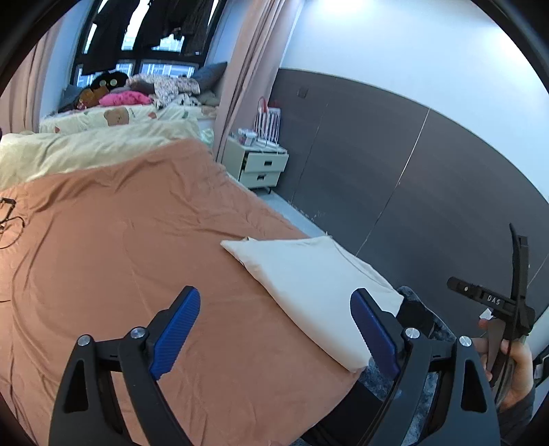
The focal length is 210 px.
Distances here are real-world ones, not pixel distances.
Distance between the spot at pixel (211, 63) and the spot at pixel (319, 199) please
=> In the real scene, the spot at pixel (211, 63) and the spot at pixel (319, 199) are separated by 1.92 m, point to point.
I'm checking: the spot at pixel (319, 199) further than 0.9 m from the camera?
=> Yep
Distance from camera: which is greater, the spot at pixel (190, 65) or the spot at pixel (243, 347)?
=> Comparing how far the spot at pixel (190, 65) and the spot at pixel (243, 347) are from the camera, the farther is the spot at pixel (190, 65).
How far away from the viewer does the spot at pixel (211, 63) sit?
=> From the lens, the spot at pixel (211, 63) is about 1.69 m away.
